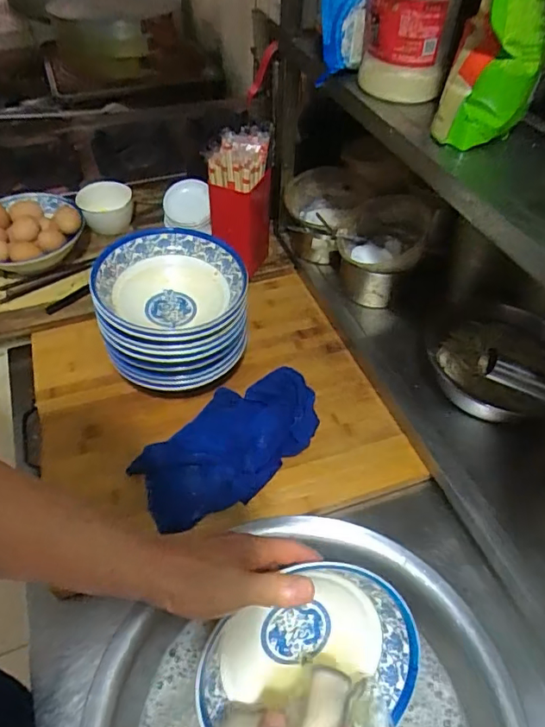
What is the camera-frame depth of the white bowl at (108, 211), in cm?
100.5
